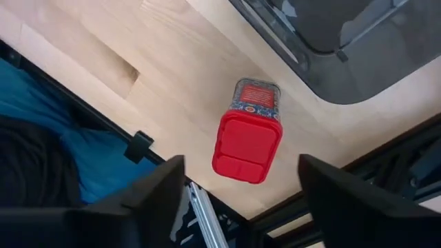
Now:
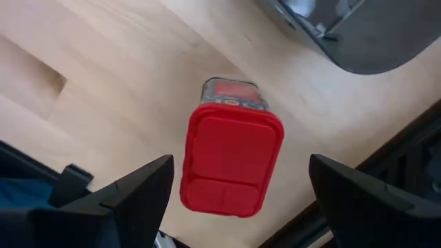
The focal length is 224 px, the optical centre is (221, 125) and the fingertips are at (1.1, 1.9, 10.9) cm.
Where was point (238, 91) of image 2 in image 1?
[258, 98]
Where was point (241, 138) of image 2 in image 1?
[253, 134]
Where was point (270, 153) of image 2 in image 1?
[271, 147]
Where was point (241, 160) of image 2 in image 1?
[252, 148]
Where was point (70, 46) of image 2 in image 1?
[144, 50]
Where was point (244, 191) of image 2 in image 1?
[253, 167]
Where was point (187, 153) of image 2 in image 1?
[218, 139]
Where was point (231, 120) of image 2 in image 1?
[247, 123]
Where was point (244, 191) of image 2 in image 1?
[254, 167]
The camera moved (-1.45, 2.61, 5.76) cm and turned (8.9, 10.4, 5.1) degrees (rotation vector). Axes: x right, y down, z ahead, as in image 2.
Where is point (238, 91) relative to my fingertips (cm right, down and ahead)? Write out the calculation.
Match in image 1: (258, 98)
Lens distortion: small
With the camera's turn undone = (258, 98) rotated by (-8.9, -10.4, -5.1) degrees = (216, 132)
Parallax in y = 132 - 91 = 41 px
Pixels from centre = 132 - 125 = 7 px
Depth = (focal length · move down - pixels from centre · move ahead) / parallax = (224 · 2.61 - 7 · 5.76) / 41 = (584.64 - 40.32) / 41 = 544.32 / 41 = 13.3 cm
Right of the camera = (x - centre x) · depth / focal length = (238 - 221) · 13.3 / 224 = 1.0 cm
Down from the camera = (y - centre y) · depth / focal length = (91 - 125) · 13.3 / 224 = -2.0 cm
From the fingertips = (right, down, depth) - fingertips = (1.0, -2.0, 13.3) - (1.1, 1.9, 10.9) = (-0.1, -3.9, 2.4) cm
Is that point where the fingertips would close? no
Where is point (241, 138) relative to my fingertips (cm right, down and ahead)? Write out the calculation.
Match in image 1: (253, 134)
Lens distortion: small
With the camera's turn undone = (253, 134) rotated by (-8.9, -10.4, -5.1) degrees = (215, 168)
Parallax in y = 168 - 138 = 30 px
Pixels from centre = 168 - 125 = 43 px
Depth = (focal length · move down - pixels from centre · move ahead) / parallax = (224 · 2.61 - 43 · 5.76) / 30 = (584.64 - 247.68) / 30 = 336.96 / 30 = 11.2 cm
Right of the camera = (x - centre x) · depth / focal length = (241 - 221) · 11.2 / 224 = 1.0 cm
Down from the camera = (y - centre y) · depth / focal length = (138 - 125) · 11.2 / 224 = 0.7 cm
From the fingertips = (right, down, depth) - fingertips = (1.0, 0.7, 11.2) - (1.1, 1.9, 10.9) = (-0.1, -1.2, 0.3) cm
Is that point where the fingertips would close? maybe
